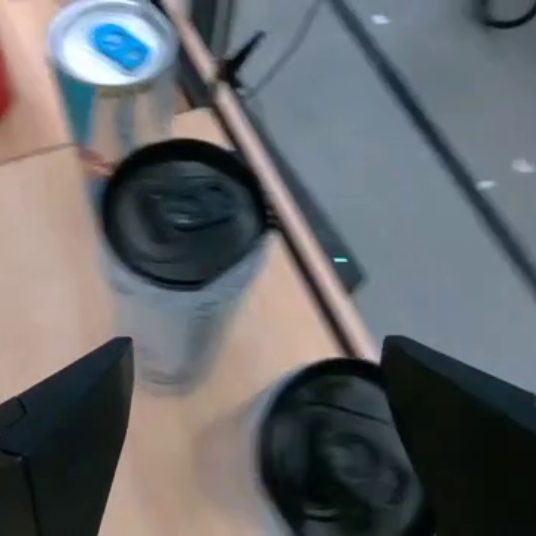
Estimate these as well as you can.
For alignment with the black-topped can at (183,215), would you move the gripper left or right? left
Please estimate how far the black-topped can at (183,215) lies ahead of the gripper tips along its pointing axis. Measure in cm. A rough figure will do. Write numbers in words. five centimetres
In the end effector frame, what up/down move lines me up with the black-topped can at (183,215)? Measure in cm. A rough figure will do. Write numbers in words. two centimetres up
